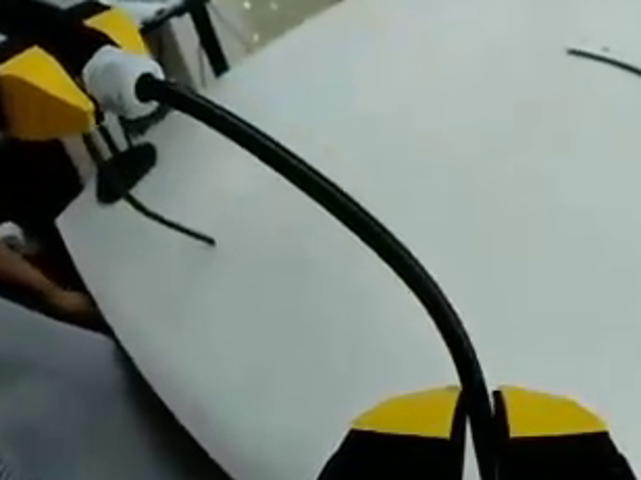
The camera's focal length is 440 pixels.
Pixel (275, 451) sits 263 mm from the camera.
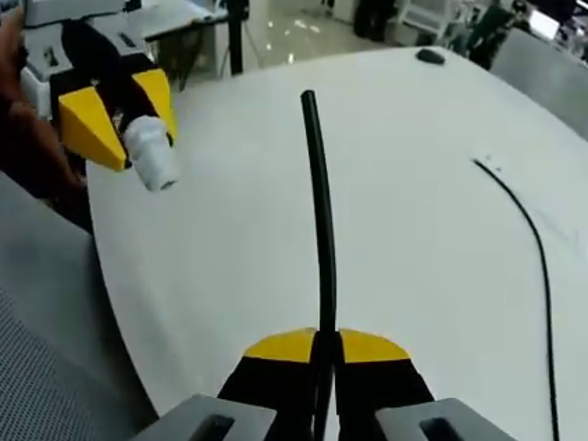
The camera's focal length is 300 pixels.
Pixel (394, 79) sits 622 mm from the camera.
